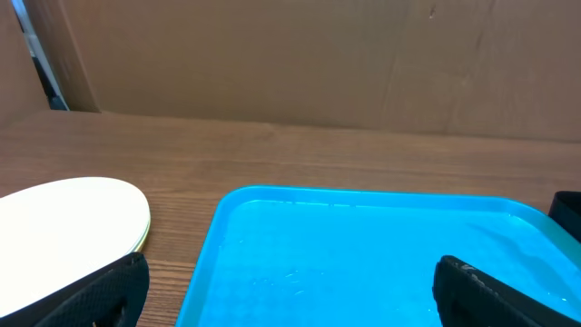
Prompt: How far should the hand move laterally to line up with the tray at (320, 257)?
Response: right by 2.9 centimeters

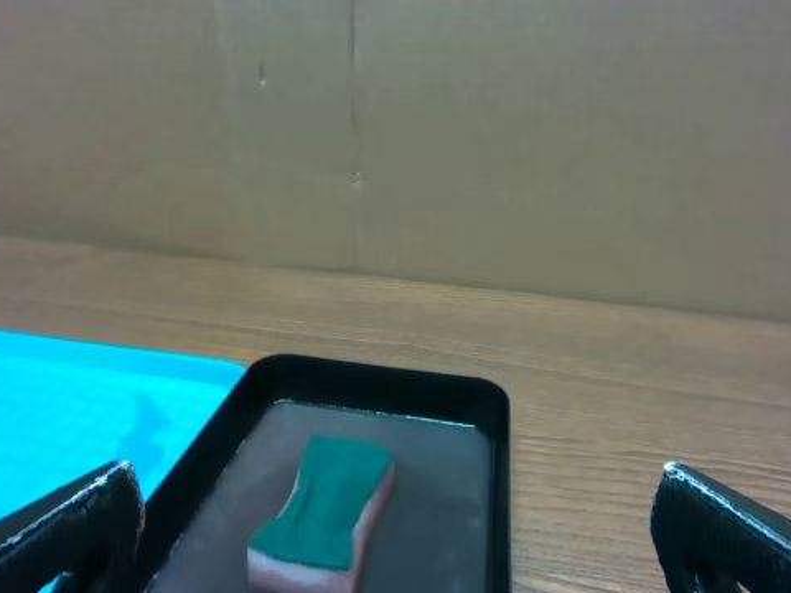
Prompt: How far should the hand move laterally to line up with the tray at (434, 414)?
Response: right by 2.8 centimeters

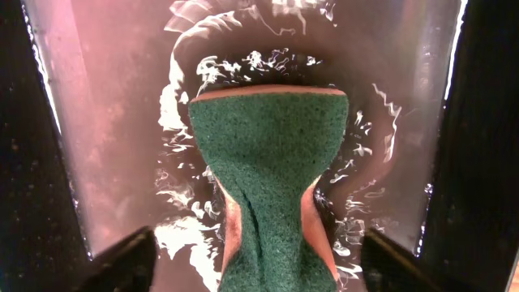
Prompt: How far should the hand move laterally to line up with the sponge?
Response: right by 0.4 centimeters

